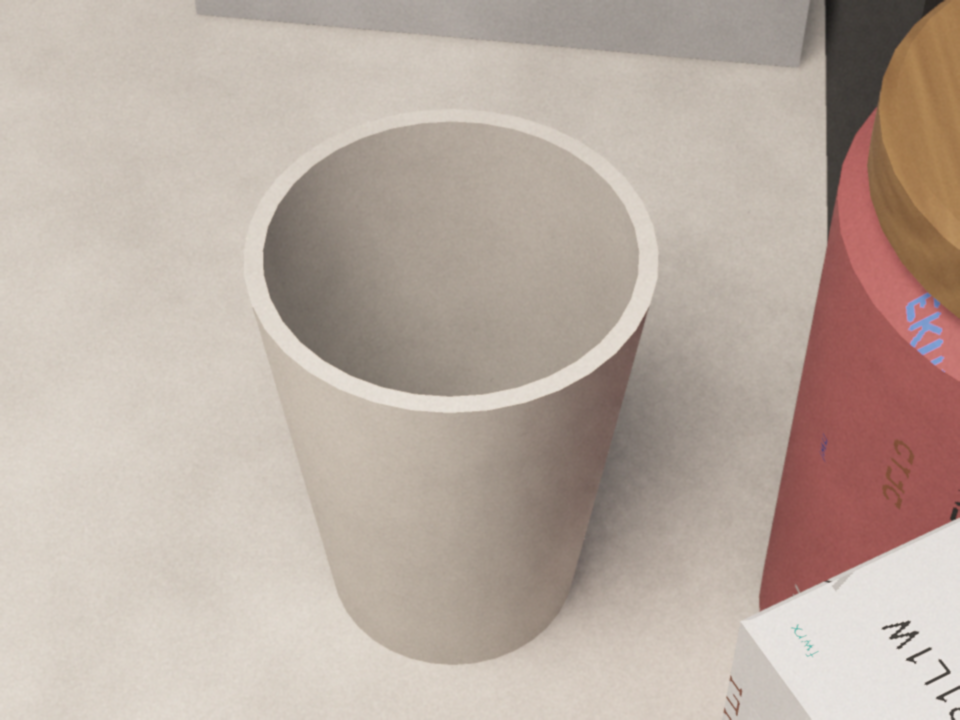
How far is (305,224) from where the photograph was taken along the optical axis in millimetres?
340

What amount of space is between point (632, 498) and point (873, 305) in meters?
0.12

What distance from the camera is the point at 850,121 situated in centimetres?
41.6

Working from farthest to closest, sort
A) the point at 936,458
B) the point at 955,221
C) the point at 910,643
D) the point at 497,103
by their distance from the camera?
the point at 497,103
the point at 936,458
the point at 955,221
the point at 910,643

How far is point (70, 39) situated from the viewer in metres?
0.48

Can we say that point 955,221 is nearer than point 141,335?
Yes

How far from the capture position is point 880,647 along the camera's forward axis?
0.21 metres

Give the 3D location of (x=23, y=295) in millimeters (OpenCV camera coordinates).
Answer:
(-96, -14, 432)

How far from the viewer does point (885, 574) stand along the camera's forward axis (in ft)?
0.69

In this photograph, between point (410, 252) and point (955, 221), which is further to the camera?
point (410, 252)

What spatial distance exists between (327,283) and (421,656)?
2.83 inches

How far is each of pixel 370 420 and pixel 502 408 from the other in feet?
0.07

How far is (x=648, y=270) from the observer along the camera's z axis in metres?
0.32

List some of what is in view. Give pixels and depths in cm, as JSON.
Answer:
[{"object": "cup", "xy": [451, 310], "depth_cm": 37.1}]

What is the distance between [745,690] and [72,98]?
299mm

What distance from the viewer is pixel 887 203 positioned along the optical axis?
27.9 centimetres

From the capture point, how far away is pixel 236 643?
1.235ft

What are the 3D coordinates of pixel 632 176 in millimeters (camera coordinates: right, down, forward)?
(34, -41, 456)
